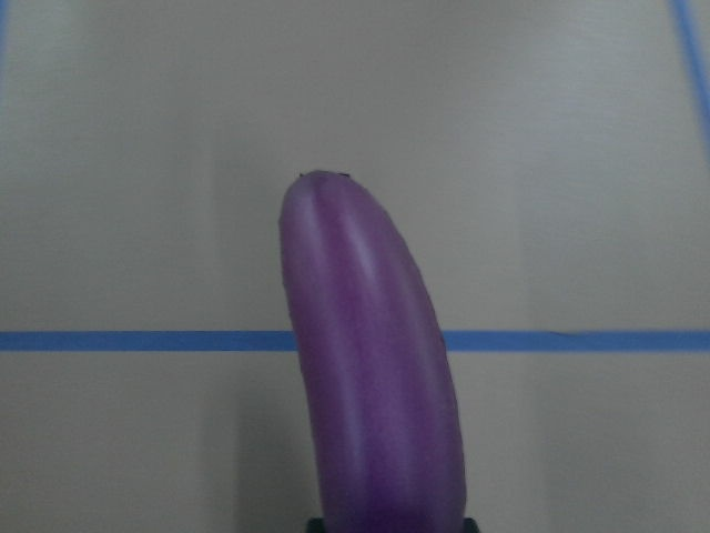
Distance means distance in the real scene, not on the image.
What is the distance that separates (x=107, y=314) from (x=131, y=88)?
0.417ft

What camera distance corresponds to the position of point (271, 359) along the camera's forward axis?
248mm

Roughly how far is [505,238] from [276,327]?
122 millimetres

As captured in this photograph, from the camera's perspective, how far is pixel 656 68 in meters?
0.276

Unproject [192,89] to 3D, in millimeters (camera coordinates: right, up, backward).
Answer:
(-90, 99, -284)

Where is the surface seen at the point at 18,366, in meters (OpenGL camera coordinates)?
(-0.167, -0.049, -0.254)

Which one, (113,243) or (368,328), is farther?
(113,243)

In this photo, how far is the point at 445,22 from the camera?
0.287 metres

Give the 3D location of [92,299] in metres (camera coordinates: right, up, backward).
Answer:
(-0.132, -0.015, -0.260)

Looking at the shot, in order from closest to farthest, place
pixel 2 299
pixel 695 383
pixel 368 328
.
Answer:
1. pixel 368 328
2. pixel 695 383
3. pixel 2 299

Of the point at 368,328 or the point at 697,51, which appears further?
the point at 697,51

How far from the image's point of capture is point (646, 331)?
244 mm

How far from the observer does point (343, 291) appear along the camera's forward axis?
13.9cm

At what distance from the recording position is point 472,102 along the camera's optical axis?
0.275 metres

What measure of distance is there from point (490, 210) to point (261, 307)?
125 millimetres

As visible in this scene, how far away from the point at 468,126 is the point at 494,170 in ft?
0.092

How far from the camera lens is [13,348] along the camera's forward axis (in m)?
0.256

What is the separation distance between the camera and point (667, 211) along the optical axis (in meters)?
0.257

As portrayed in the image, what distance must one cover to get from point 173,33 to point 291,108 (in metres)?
0.085

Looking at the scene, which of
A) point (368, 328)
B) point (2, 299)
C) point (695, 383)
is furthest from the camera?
point (2, 299)

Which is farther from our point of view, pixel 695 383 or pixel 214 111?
pixel 214 111

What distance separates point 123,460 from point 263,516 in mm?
71

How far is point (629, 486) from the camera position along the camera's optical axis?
0.230 metres
